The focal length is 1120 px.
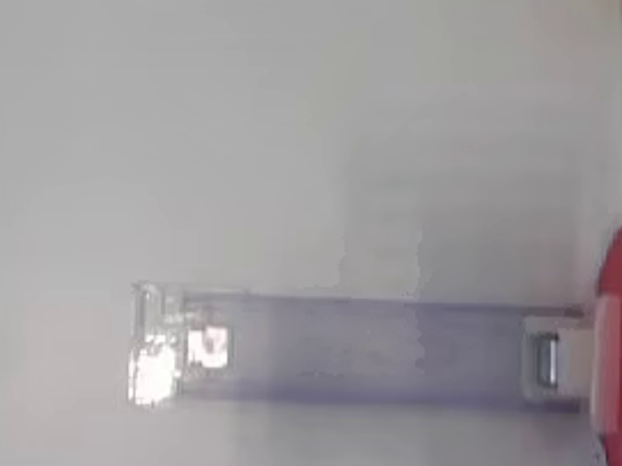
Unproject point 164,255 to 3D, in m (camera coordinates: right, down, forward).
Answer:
(-0.048, 0.008, 0.367)

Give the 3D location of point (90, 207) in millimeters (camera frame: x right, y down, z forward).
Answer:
(-72, -8, 368)

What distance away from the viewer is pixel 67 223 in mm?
367

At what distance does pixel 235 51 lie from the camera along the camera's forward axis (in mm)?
374

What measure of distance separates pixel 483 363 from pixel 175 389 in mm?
101

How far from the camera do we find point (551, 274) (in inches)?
14.60

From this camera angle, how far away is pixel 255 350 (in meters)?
0.36

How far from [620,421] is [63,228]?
18.4cm

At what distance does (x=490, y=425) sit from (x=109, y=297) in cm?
13.1

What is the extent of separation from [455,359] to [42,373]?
135 millimetres

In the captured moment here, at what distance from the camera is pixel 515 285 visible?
37.0 cm

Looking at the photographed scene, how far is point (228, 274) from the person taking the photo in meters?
0.37

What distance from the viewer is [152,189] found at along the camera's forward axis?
0.37 metres

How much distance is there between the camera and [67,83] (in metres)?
0.37

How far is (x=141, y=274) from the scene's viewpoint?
366 mm

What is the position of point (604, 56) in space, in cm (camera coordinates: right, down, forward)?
(9.7, -5.8, 37.8)

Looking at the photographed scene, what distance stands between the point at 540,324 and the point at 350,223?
0.228 feet

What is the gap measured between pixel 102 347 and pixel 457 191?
5.01 inches
